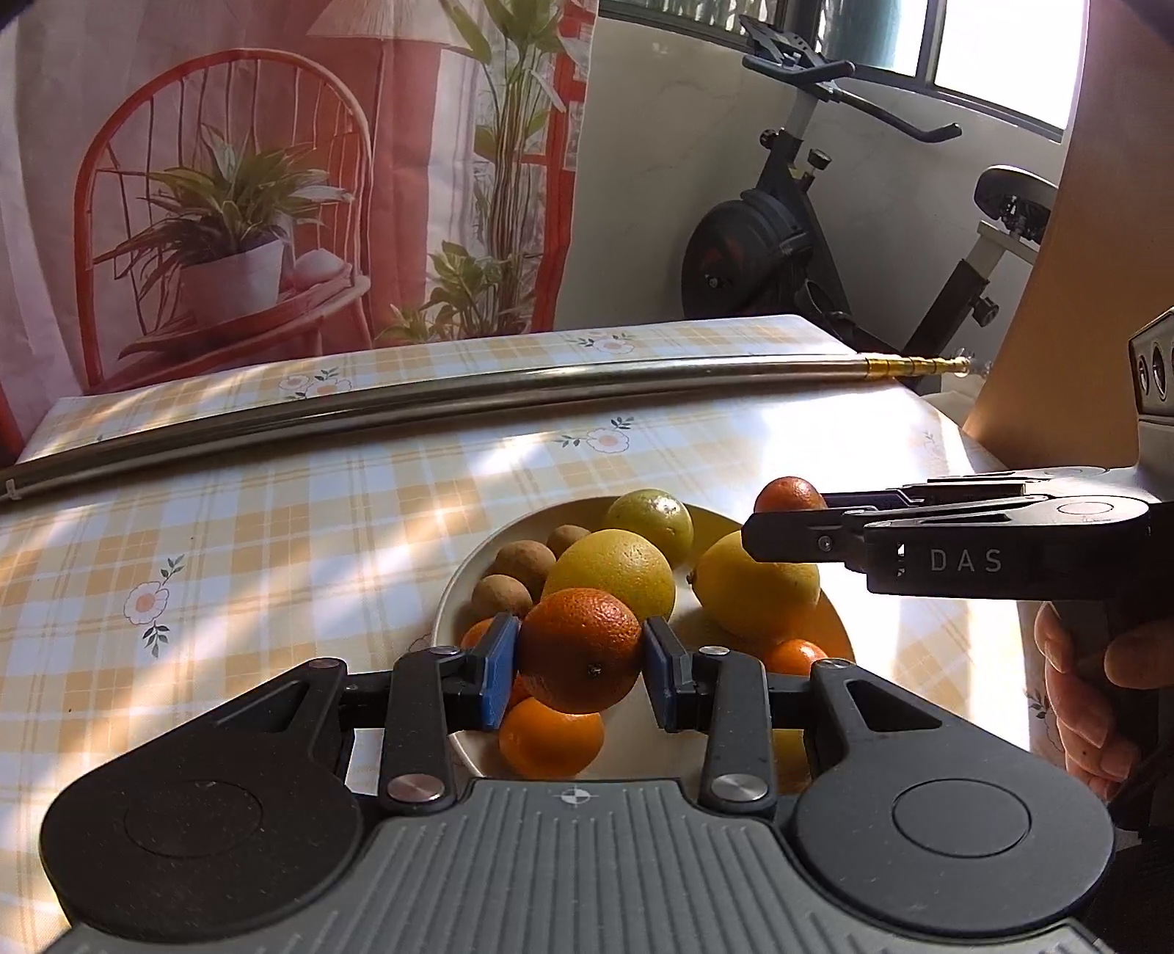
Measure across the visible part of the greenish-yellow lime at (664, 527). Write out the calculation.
Actual size ~ 4.5 cm
Edges: (615, 500), (692, 542)
Size in the image = sqrt((692 - 615)**2 + (542 - 500)**2) = 88 px
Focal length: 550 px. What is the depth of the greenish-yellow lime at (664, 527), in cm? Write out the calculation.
Distance from the camera = focal length * actual size / size in the image = 550 * 4.5 / 88 = 28.1 cm
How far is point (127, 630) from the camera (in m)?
0.215
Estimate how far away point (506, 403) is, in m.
0.394
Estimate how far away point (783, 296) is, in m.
1.161
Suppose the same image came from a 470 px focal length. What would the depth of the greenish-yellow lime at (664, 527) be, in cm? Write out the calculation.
Distance from the camera = focal length * actual size / size in the image = 470 * 4.5 / 88 = 24.0 cm
